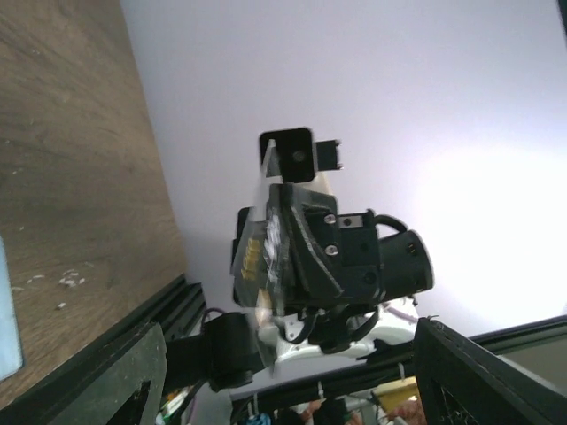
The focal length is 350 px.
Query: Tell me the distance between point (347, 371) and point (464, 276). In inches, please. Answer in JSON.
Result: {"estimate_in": 13.5}
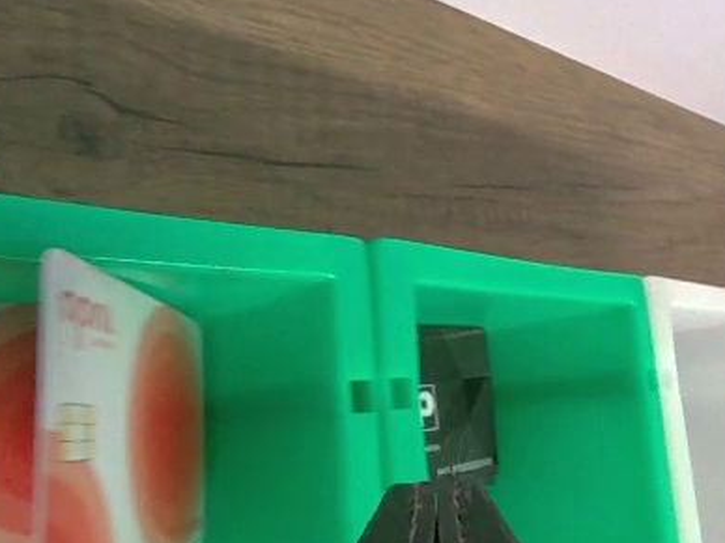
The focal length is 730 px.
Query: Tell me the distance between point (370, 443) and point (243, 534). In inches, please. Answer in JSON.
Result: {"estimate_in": 1.7}
